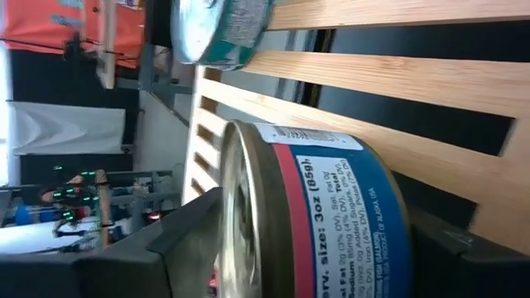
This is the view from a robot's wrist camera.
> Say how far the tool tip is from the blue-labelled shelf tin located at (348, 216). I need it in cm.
Estimated at 4.3 centimetres.
